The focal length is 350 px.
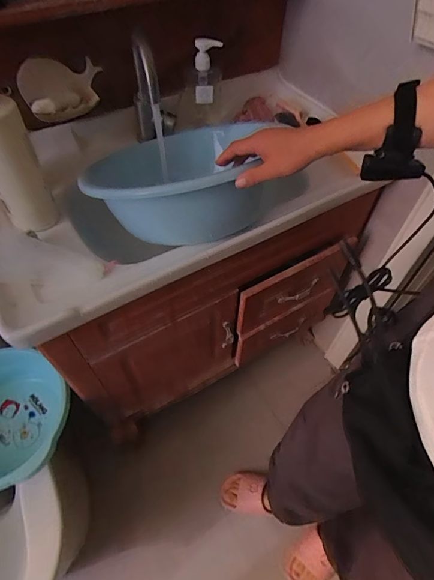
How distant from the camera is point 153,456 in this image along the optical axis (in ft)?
3.708

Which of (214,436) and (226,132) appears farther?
(214,436)

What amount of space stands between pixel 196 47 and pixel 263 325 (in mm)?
646

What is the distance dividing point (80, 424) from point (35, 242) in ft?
2.221

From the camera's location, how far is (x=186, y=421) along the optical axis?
1209mm

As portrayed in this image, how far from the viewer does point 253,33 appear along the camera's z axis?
0.818 meters

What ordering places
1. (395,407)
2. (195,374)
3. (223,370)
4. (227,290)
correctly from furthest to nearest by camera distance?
(223,370), (195,374), (227,290), (395,407)

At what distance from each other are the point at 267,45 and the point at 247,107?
0.149m

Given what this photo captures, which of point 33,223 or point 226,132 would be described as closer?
point 33,223

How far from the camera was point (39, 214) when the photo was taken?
63.3cm

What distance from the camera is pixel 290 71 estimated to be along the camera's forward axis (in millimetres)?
925

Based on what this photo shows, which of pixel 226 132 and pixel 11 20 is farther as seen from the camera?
pixel 226 132

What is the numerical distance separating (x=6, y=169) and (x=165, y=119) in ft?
1.264

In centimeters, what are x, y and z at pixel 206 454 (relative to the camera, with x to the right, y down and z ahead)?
(-3.6, 56.3, 119.4)

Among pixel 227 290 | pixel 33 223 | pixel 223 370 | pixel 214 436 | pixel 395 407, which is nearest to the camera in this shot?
pixel 395 407

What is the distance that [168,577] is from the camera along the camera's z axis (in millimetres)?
990

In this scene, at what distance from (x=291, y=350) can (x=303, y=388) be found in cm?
14.5

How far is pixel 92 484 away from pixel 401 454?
984 mm

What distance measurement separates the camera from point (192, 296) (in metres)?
0.678

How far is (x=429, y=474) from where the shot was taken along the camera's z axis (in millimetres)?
291

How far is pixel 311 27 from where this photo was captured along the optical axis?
2.745ft

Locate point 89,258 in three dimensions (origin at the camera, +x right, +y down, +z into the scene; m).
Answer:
(-0.219, -0.054, 0.599)

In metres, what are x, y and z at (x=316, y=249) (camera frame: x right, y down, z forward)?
(0.244, -0.099, 0.853)
